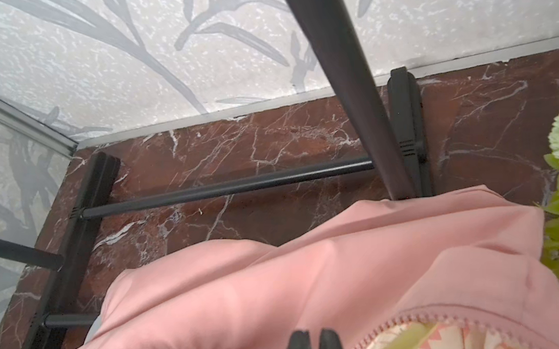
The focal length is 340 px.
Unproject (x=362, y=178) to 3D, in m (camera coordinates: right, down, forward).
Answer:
(0.107, 0.003, 0.432)

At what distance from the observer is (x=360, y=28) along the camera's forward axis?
0.44 m

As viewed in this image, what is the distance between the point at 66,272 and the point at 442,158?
0.59 m

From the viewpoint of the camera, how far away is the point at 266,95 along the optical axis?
0.59 metres

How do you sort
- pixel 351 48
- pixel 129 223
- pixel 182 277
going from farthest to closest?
pixel 129 223
pixel 182 277
pixel 351 48

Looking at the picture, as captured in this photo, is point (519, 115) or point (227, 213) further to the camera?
point (227, 213)

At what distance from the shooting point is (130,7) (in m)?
0.48

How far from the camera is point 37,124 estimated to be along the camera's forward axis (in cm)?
78.2

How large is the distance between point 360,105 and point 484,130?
0.28m

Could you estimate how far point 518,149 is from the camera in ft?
1.16

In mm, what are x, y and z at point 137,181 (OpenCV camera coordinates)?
(-251, 8, 650)

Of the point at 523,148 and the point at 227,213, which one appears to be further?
the point at 227,213

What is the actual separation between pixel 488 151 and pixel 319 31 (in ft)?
1.03

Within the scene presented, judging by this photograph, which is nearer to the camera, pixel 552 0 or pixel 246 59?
pixel 552 0

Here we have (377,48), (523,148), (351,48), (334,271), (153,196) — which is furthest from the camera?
(153,196)

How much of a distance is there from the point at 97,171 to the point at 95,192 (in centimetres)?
3.8

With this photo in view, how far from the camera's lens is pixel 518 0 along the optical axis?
1.203 feet

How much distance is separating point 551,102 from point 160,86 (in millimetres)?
579

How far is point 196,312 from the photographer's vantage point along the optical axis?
28.9 cm

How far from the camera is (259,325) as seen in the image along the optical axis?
0.913ft

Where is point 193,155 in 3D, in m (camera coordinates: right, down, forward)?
(-0.143, -0.032, 0.605)

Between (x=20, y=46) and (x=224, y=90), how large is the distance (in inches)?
12.64

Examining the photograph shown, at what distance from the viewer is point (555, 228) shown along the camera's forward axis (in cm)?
22.4
